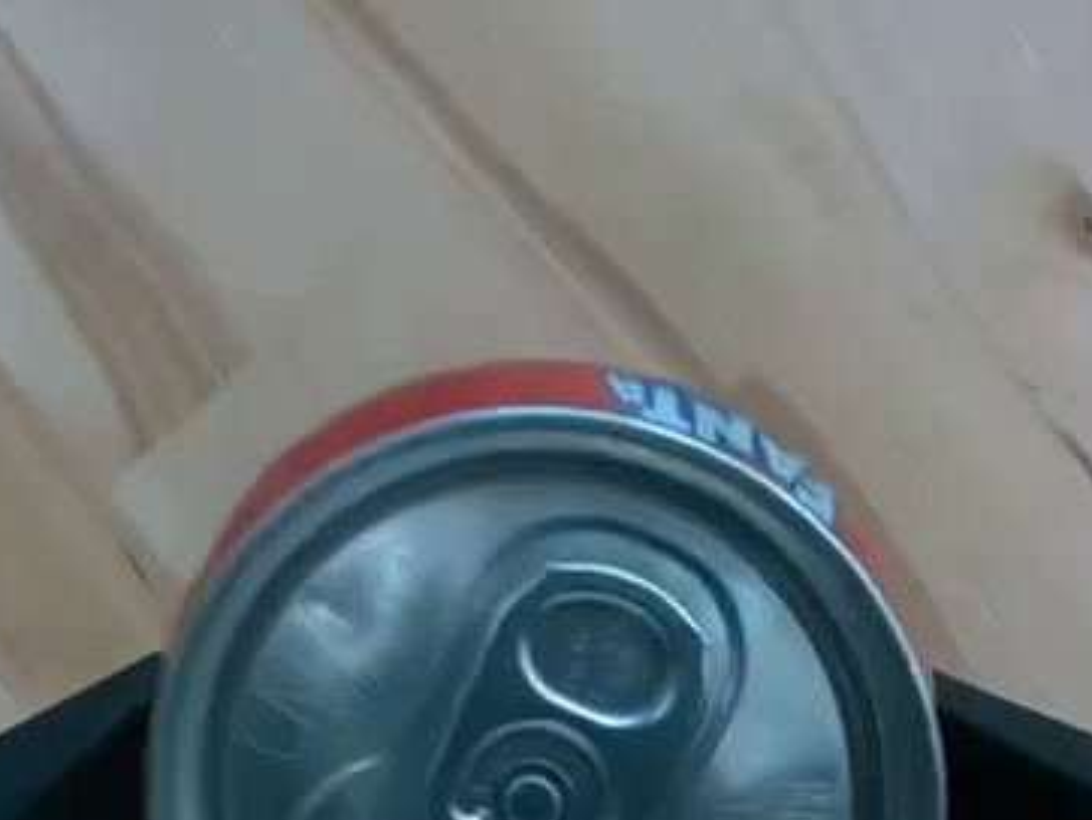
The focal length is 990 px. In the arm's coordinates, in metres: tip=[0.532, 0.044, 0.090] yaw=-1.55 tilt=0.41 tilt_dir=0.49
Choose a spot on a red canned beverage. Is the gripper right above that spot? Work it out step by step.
Red canned beverage: pixel (553, 788)
Going straight down, the gripper lands at: (537, 712)
Error right in the image: about 0.005 m
Error up in the image: about 0.002 m
Image right, in the arm's axes = (cos(yaw), sin(yaw)) = (cos(-1.55), sin(-1.55)) = (0.021, -1.000)
Image up, in the arm's axes = (-sin(yaw), cos(yaw)) = (1.000, 0.021)
Move = error right * image right + error up * image up = 0.005 * (0.021, -1.000) + 0.002 * (1.000, 0.021) = (0.002, -0.005) m
Target = tip + move = (0.532, 0.044) + (0.002, -0.005) = (0.534, 0.039) m
Distance to move = sqrt(0.002^2 + (-0.005)^2) = 0.005 m
Lined up (within 0.02 m)? 0.005 < 0.02, so yes
